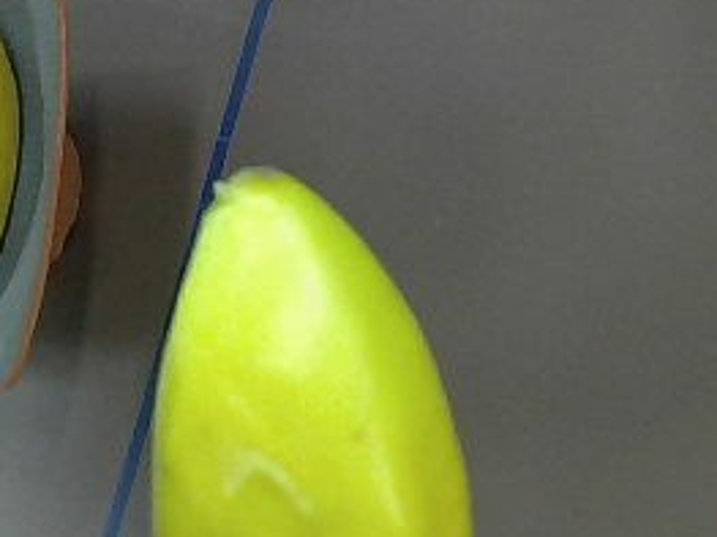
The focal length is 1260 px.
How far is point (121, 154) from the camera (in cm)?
66.4
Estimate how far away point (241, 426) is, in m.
0.14
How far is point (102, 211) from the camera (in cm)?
66.7
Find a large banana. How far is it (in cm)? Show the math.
Position in the image: (312, 519)
Opposite edges: (154, 465), (459, 454)
Apparent span = sqrt((459 - 154)**2 + (465 - 454)**2) = 305 px
Real span ~ 3.4 cm
Depth = focal length * real span / apparent span = 1260 * 3.4 / 305 = 14.0 cm
